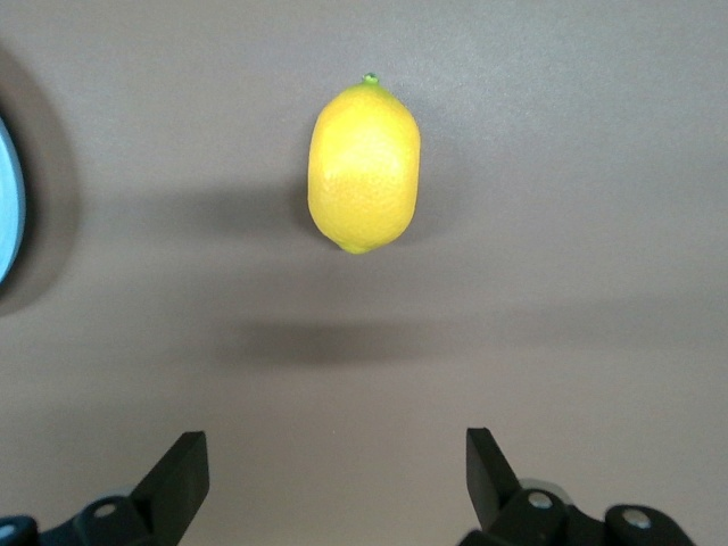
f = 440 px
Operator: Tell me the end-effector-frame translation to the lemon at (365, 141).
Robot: right: 1.1 cm; up: 11.6 cm; forward: 5.4 cm
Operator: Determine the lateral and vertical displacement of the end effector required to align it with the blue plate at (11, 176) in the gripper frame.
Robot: left: 19.1 cm; up: 10.5 cm
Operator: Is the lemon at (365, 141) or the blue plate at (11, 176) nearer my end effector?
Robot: the lemon
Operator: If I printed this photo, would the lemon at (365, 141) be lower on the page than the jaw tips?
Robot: no
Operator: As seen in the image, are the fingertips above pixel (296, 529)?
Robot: yes
